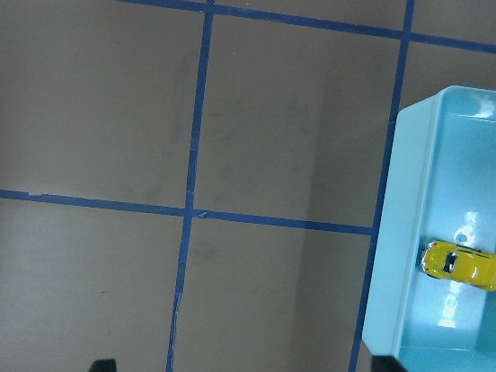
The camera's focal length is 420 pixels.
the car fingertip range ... 439 millimetres.
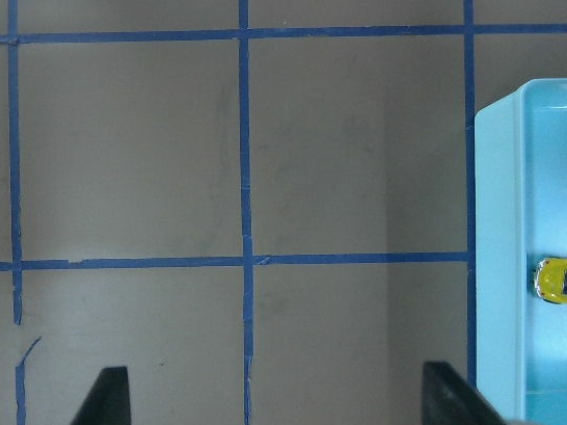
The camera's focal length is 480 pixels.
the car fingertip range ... 448 millimetres.
